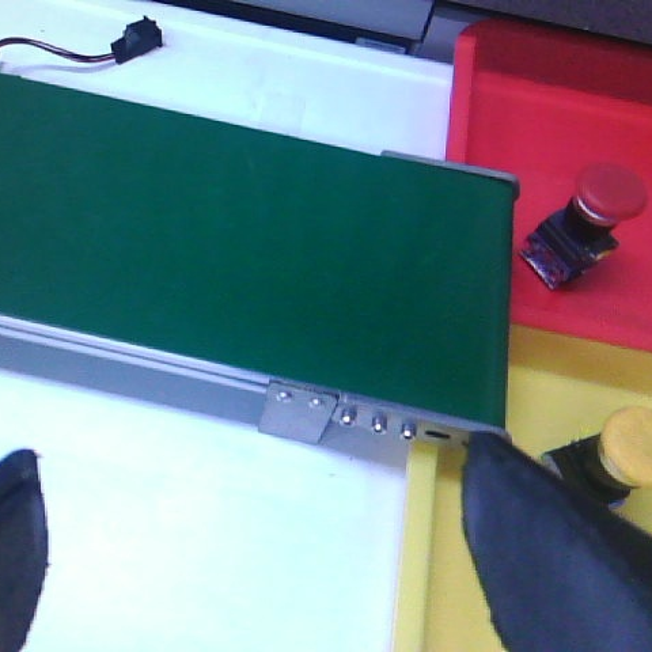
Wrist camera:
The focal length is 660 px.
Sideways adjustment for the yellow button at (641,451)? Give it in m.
0.172 right
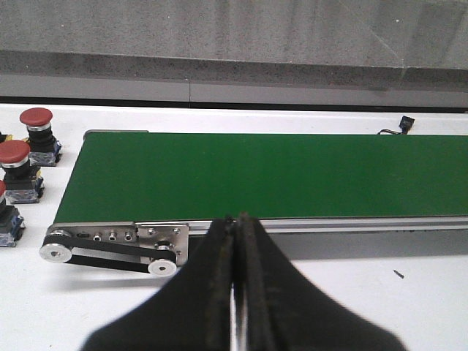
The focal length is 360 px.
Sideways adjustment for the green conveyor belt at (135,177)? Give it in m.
0.106 left
